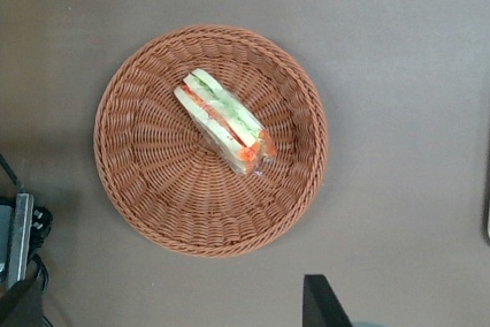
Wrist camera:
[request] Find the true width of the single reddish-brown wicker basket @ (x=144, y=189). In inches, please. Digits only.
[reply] 11.6
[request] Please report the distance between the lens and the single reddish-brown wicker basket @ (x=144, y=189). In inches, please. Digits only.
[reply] 23.7
